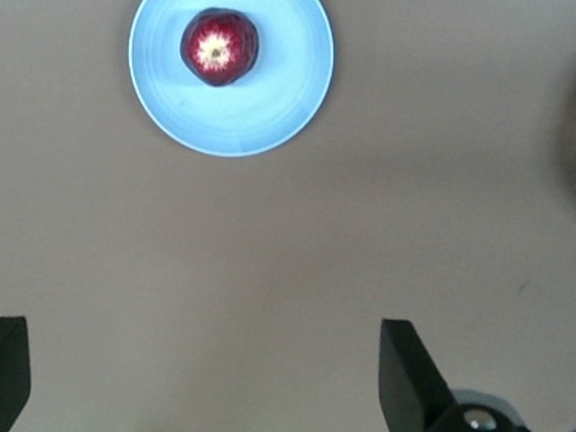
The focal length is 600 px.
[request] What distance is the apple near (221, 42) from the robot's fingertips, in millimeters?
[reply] ~372 millimeters
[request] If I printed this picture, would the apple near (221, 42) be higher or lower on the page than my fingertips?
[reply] higher
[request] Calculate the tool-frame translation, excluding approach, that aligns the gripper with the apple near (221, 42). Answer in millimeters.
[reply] left: 7 millimeters, up: 106 millimeters
